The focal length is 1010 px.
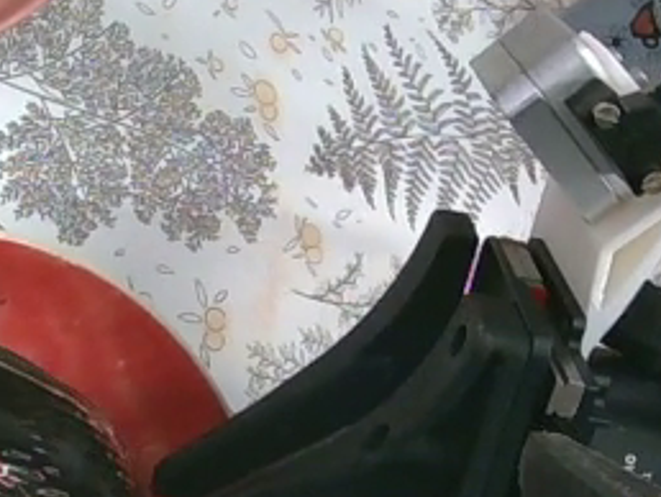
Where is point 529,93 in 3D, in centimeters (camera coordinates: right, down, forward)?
(4.3, -3.3, 22.9)

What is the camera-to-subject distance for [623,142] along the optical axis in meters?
0.229

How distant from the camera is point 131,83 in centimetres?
36.3

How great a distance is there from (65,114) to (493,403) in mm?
186

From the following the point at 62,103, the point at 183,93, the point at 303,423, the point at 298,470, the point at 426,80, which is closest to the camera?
the point at 298,470

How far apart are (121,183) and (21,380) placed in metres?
0.112

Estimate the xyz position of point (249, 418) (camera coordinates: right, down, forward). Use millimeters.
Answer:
(-24, 50, 290)

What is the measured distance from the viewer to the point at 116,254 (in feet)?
1.138

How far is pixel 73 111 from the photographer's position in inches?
13.57

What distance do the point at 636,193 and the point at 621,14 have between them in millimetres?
283

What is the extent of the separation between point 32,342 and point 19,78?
0.096 metres

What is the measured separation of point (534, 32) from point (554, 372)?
80 millimetres

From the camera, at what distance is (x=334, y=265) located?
1.373 feet

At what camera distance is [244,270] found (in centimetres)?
38.5

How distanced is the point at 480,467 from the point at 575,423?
2.4cm

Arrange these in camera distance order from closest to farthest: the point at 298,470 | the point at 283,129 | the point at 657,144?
the point at 657,144 < the point at 298,470 < the point at 283,129

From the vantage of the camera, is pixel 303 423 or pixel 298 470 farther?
pixel 303 423

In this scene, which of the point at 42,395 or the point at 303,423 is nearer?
the point at 42,395

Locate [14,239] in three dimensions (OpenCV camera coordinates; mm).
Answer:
(-90, -3, 280)

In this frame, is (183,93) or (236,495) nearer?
(236,495)

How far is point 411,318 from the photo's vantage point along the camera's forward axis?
0.281 meters

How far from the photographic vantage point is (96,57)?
13.95 inches

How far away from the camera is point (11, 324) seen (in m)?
0.284
